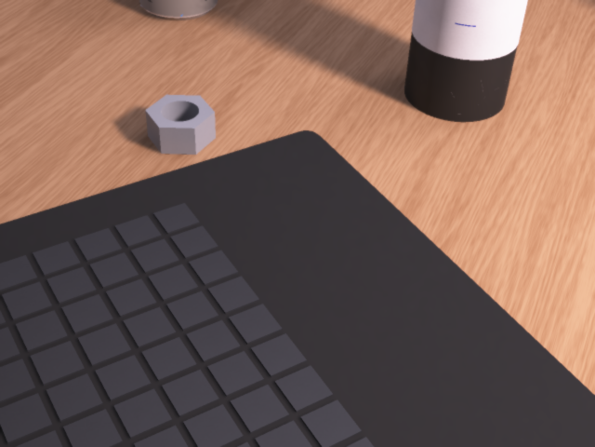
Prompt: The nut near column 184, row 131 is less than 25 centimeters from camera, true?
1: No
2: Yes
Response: 1

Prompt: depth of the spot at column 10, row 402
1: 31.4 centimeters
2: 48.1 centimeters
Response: 1

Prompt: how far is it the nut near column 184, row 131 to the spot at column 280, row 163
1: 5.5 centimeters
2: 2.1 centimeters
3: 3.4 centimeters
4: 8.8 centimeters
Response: 1

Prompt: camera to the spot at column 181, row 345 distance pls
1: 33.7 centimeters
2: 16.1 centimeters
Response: 1

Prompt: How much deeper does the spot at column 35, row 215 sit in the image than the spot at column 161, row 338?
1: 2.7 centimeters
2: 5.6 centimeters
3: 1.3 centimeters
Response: 2

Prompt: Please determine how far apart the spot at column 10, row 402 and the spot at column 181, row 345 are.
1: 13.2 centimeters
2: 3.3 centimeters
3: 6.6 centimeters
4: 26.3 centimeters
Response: 3

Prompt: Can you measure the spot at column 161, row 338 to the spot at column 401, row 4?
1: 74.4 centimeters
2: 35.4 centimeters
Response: 2

